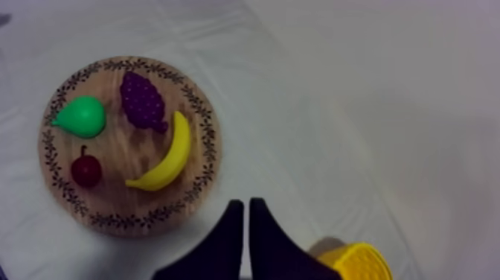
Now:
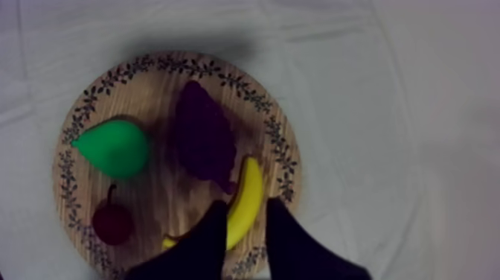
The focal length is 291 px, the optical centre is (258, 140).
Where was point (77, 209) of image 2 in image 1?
[58, 171]
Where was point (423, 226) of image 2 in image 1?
[343, 152]
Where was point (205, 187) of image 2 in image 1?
[150, 139]
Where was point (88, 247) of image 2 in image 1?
[69, 199]
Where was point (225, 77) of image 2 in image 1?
[148, 67]
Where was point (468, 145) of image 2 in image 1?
[345, 71]
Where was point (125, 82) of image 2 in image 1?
[84, 80]
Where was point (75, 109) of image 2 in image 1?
[52, 102]
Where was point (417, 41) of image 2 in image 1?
[282, 18]
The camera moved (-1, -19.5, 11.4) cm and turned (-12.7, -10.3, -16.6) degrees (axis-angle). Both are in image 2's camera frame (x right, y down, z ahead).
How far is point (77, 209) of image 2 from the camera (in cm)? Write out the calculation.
Same point in image 1: (58, 171)
Lens distortion: too large to triangulate
Depth ≈ 28.1 cm
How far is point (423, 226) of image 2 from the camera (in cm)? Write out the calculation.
Same point in image 1: (343, 152)
Lens distortion: too large to triangulate
Depth ≈ 45.2 cm
